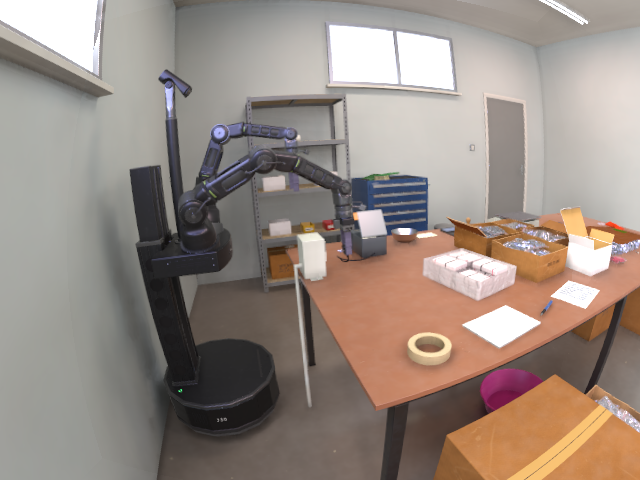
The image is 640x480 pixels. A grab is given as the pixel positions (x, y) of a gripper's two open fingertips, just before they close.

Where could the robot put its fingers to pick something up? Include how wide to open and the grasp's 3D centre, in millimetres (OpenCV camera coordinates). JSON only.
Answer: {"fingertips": [[432, 346], [455, 346]], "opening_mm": 61, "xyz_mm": [318, 275, 757]}

